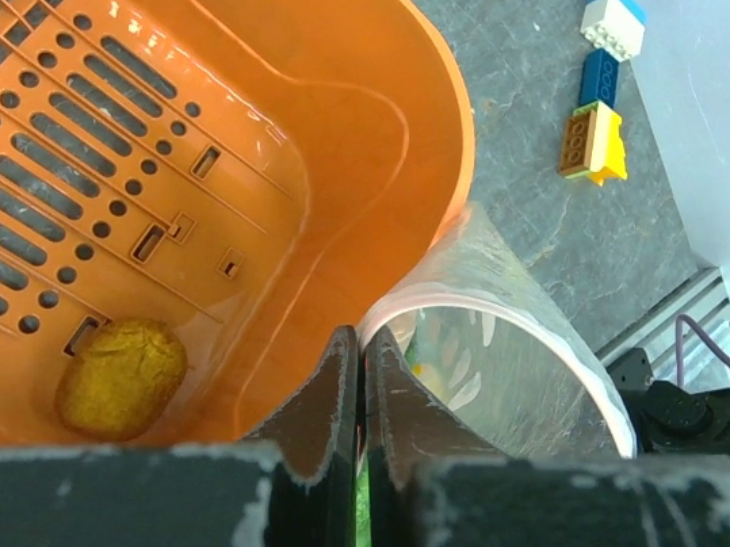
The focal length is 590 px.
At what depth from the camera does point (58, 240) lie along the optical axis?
32.1 centimetres

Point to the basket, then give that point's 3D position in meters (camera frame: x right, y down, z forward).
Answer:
(370, 90), at (0.003, -0.102, 0.322)

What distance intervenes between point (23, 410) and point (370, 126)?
23.9 cm

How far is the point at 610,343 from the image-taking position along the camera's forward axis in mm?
599

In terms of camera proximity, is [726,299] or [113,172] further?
[726,299]

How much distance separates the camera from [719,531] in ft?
0.102

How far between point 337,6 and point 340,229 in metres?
0.126

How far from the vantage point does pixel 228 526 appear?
0.104ft

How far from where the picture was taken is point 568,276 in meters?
0.571

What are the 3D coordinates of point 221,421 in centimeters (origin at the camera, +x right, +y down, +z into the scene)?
(-7.9, 8.2, 32.5)

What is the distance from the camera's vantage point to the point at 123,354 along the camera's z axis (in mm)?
290

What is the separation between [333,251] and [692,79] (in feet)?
1.811

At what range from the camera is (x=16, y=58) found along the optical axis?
31.6cm

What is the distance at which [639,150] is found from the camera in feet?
2.182

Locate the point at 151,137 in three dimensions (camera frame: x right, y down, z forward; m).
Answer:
(-0.129, -0.082, 0.351)

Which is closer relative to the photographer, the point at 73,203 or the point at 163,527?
the point at 163,527

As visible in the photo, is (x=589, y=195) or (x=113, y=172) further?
(x=589, y=195)

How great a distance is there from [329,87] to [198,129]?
0.295ft
